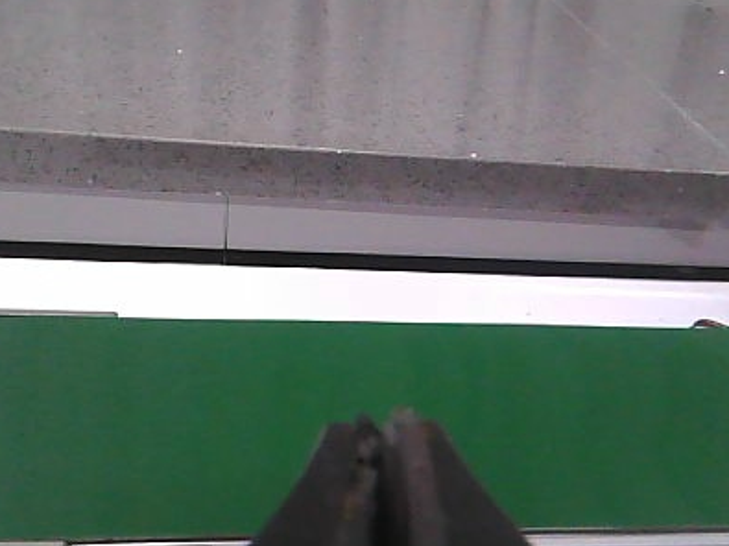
Q1. Can you estimate how far the spot at pixel (554, 165) is from the spot at pixel (109, 408)?
a) 3.2 in
b) 6.8 in
c) 1.5 in
d) 14.5 in
A1. d

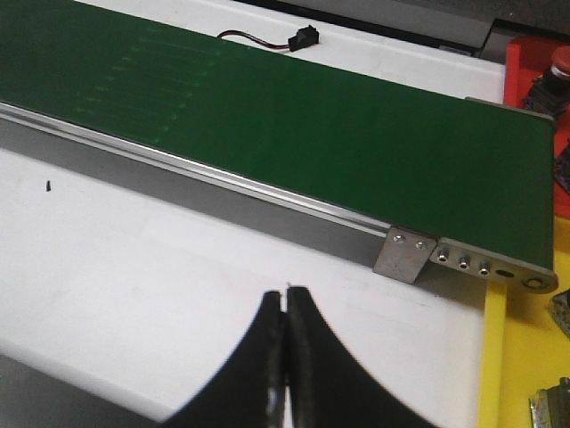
Q2. Can you estimate how far the spot at pixel (295, 292) is from the spot at pixel (519, 407)?
a) 3.4 in
b) 11.0 in
c) 6.1 in
d) 19.8 in
A2. b

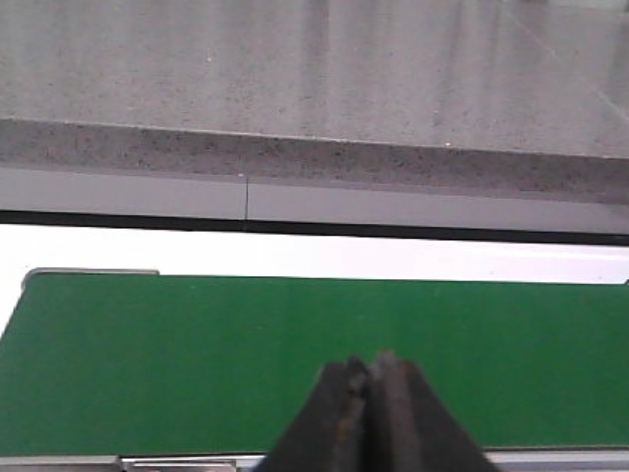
Q3. Can you estimate how far the spot at pixel (9, 423) is from the spot at pixel (580, 260)?
a) 19.5 in
b) 30.4 in
c) 47.4 in
d) 73.8 in
A3. a

